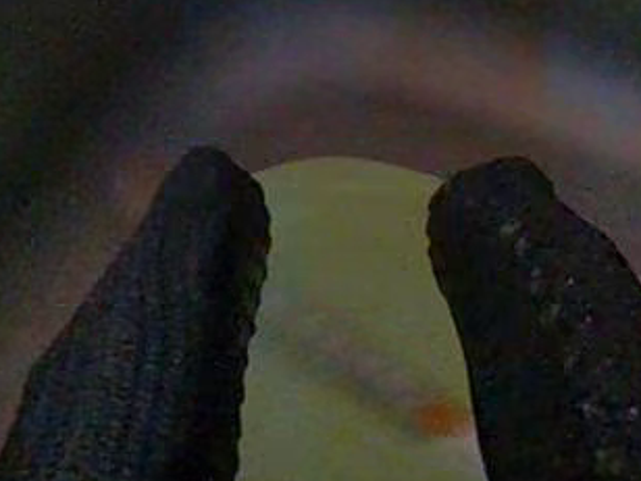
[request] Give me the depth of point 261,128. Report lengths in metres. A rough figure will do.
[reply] 0.30
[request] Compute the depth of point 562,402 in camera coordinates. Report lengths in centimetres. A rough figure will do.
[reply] 7
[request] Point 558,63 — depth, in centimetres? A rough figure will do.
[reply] 34
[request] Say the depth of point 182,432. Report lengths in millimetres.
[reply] 63
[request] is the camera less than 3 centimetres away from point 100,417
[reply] No
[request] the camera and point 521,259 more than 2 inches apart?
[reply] Yes
